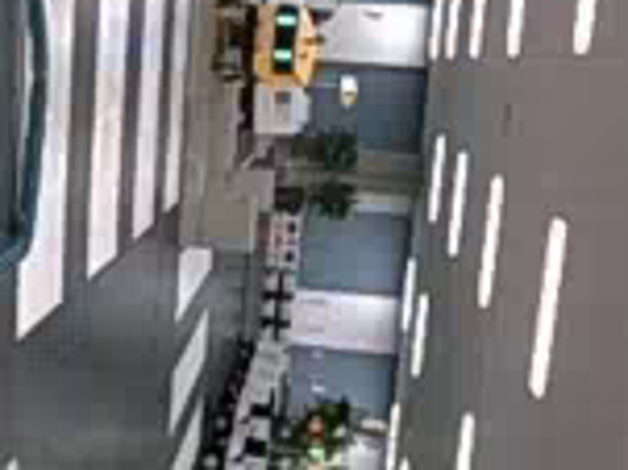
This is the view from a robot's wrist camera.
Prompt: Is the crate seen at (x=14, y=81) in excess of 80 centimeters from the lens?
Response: no

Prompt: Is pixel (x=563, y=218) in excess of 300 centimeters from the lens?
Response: yes

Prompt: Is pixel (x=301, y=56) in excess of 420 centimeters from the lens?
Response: yes

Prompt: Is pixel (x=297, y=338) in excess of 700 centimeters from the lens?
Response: yes

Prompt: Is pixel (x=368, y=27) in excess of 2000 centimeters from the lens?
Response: no

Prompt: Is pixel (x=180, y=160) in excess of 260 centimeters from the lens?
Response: yes

